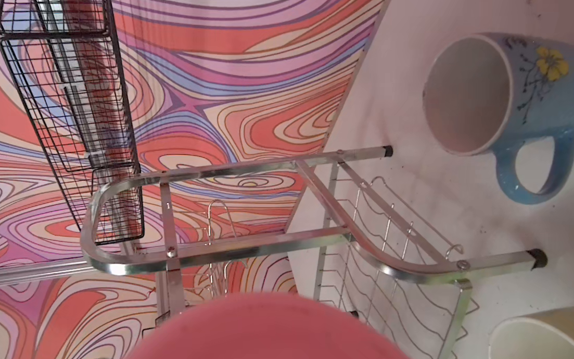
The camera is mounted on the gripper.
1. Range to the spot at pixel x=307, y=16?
about 54.0 centimeters
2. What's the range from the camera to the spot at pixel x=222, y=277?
about 101.0 centimeters
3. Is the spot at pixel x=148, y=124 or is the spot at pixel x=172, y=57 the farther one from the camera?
the spot at pixel x=148, y=124
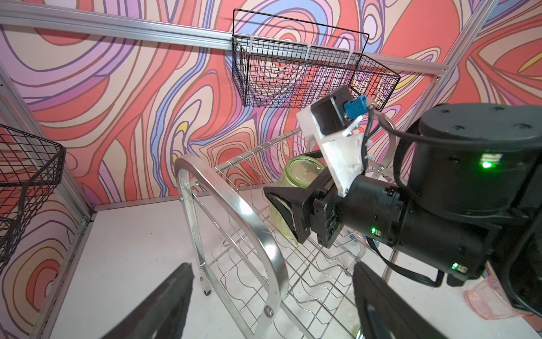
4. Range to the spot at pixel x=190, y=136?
about 56.7 centimeters
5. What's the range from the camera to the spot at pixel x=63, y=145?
about 46.8 centimeters
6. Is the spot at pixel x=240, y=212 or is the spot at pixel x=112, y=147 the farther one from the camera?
the spot at pixel x=112, y=147
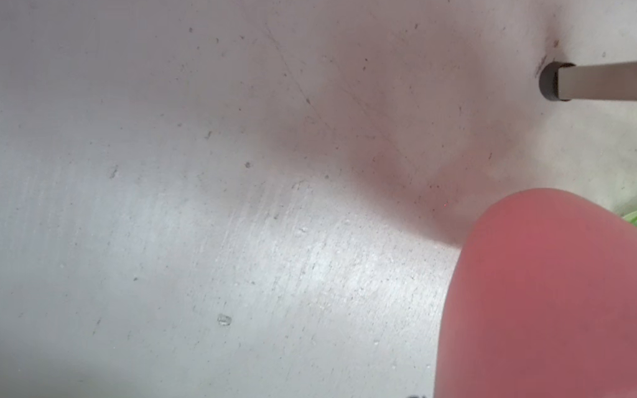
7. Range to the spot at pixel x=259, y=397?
about 19.9 centimeters
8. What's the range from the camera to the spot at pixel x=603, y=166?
about 17.5 centimeters
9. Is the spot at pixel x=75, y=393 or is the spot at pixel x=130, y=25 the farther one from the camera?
the spot at pixel x=75, y=393
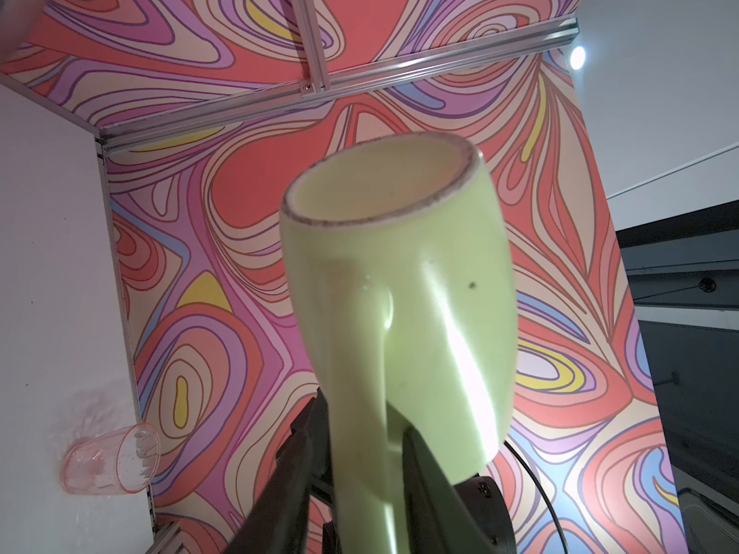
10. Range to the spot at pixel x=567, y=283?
about 59.8 centimeters
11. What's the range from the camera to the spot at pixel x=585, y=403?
about 58.8 centimeters
